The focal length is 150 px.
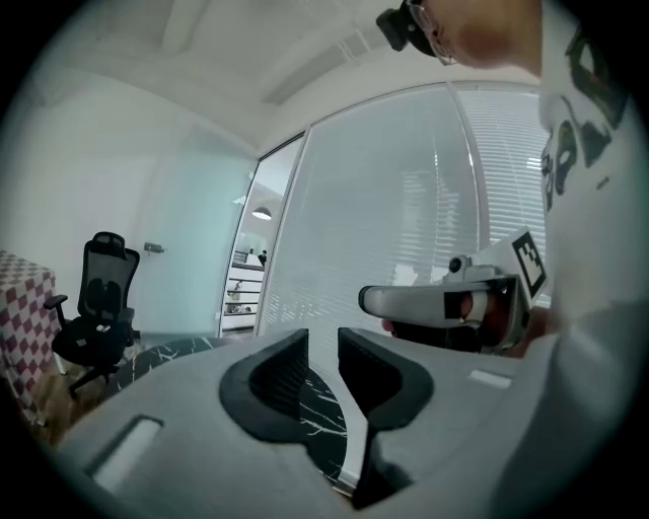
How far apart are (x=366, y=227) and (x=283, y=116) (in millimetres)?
2057

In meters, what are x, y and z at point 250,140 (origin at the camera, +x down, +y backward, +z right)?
(-1.504, -1.603, -0.944)

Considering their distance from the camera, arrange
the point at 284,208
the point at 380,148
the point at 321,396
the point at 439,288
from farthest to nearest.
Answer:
the point at 284,208 → the point at 380,148 → the point at 321,396 → the point at 439,288

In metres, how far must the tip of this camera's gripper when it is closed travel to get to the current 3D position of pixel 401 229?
0.579

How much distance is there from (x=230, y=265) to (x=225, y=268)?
2.80 inches

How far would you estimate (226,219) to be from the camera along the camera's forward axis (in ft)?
5.179

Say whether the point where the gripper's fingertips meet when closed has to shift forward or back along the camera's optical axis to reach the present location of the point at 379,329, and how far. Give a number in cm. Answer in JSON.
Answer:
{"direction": "forward", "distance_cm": 44.0}

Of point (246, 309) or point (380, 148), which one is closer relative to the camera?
point (380, 148)

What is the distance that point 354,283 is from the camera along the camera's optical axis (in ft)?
2.159

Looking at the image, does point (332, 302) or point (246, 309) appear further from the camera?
point (246, 309)

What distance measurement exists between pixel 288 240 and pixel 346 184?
496mm

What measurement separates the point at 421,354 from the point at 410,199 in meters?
0.661

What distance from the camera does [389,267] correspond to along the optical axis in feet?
1.901

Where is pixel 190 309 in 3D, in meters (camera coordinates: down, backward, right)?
(0.600, -1.327, -1.479)

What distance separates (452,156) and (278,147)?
5.405ft

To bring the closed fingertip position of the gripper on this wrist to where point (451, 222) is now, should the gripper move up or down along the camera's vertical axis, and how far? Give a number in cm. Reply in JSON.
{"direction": "up", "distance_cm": 17.6}

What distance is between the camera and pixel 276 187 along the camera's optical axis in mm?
2172

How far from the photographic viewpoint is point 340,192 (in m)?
0.796

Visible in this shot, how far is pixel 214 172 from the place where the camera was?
1.364 meters

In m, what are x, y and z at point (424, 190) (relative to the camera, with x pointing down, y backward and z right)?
(-0.270, -0.534, 0.413)

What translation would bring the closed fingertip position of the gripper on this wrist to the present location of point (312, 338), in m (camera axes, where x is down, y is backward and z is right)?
(0.371, -0.619, -0.063)

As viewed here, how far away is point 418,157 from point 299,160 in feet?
2.878

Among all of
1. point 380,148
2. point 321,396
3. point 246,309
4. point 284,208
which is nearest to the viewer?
point 321,396

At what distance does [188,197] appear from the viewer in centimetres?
120.4

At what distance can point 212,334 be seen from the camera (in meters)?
1.536

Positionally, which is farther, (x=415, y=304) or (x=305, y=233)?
(x=305, y=233)

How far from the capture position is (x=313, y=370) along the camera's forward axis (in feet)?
2.245
